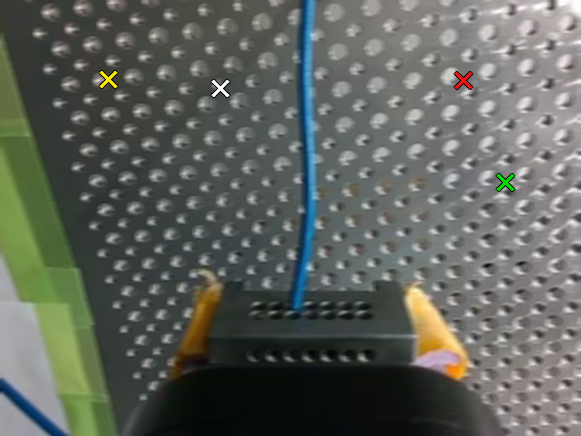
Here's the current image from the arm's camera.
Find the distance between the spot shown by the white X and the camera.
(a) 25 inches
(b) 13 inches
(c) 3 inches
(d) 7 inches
(b)
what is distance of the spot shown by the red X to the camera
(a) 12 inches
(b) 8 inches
(a)
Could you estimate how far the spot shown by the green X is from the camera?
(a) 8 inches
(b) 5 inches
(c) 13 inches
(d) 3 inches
(c)
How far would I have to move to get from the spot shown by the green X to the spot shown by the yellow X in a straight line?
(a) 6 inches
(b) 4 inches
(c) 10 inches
(c)
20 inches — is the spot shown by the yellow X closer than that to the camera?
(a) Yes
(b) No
(a)
